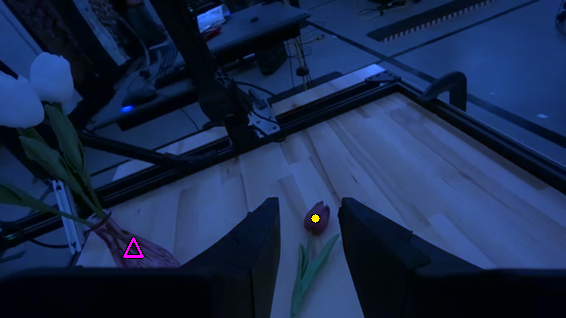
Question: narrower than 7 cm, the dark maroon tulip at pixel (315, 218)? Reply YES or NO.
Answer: YES

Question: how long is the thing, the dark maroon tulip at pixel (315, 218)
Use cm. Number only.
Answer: 4.6

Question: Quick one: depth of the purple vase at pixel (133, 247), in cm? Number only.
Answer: 37.3

